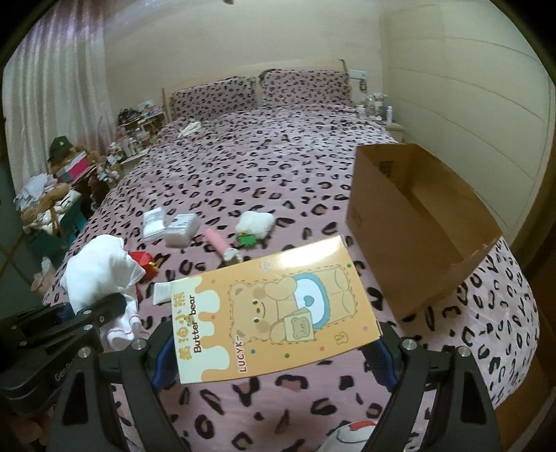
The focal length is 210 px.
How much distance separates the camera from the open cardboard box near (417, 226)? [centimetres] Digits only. 19.4
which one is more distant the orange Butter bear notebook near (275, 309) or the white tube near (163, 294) white tube
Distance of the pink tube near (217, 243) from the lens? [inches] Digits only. 15.4
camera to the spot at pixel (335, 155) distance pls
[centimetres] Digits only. 67.3
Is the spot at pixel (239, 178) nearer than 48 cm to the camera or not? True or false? false
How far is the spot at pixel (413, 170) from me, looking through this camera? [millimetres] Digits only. 329
